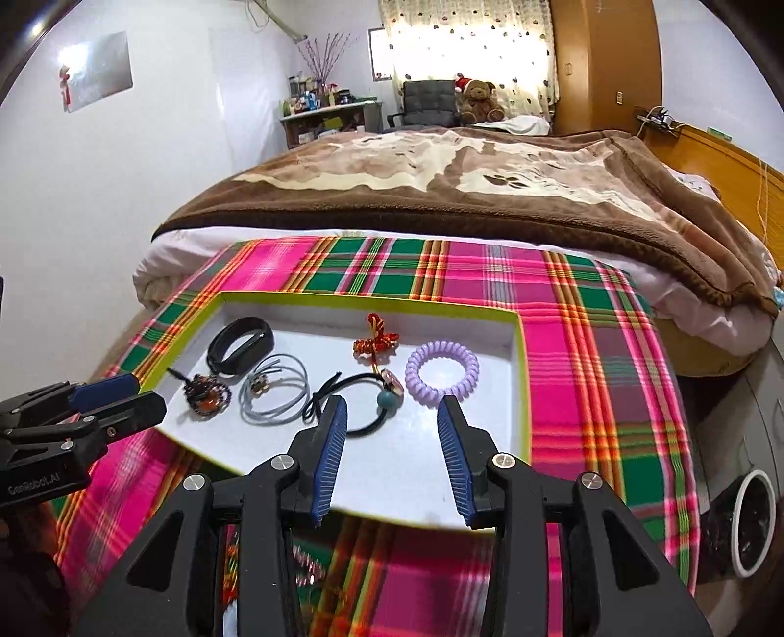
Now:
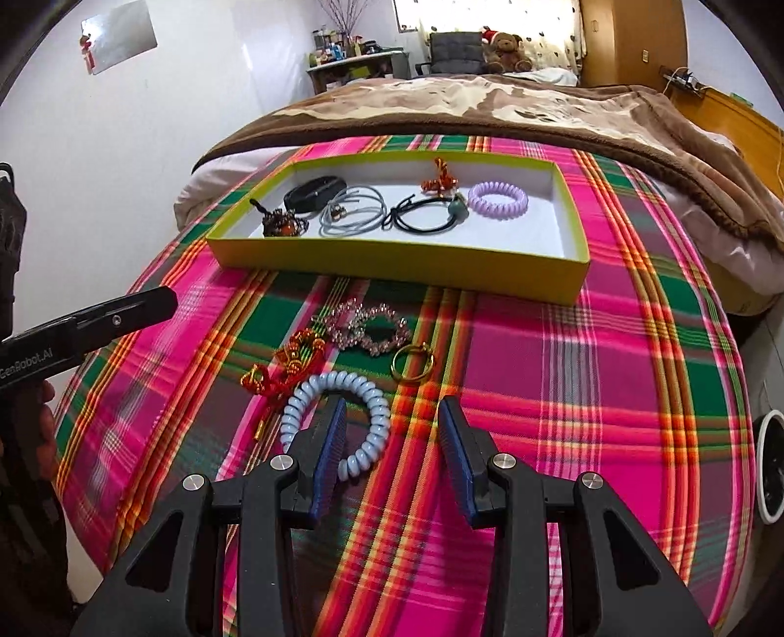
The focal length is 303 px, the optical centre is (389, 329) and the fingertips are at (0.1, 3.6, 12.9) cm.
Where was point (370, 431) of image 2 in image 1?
out of view
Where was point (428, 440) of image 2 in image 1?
out of view
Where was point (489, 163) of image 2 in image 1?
[437, 315]
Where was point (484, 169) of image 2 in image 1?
[431, 323]
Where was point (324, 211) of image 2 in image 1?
[244, 385]
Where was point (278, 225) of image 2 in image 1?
[199, 397]
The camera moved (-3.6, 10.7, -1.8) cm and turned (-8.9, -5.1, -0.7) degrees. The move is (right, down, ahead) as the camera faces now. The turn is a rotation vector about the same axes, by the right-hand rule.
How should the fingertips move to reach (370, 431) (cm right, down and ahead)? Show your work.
In image 1: out of view, so can't triangulate
Depth ≈ 12.7 cm
Right of the camera ≈ -0.8 cm
Down from the camera ≈ 4.5 cm
From the fingertips = (right, down, depth) - fingertips = (-0.8, 4.5, 12.7) - (0.1, 3.6, 12.9) = (-0.9, 0.9, -0.2) cm
If I closed now, would that point be between the fingertips? yes
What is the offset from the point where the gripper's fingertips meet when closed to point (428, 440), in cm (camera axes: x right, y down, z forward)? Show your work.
In image 1: out of view, so can't triangulate
Depth ≈ 12.5 cm
Right of the camera ≈ 1.7 cm
Down from the camera ≈ 4.9 cm
From the fingertips = (right, down, depth) - fingertips = (1.7, 4.9, 12.5) - (0.1, 3.6, 12.9) = (1.6, 1.3, -0.4) cm
If I closed now, would that point be between the fingertips? maybe
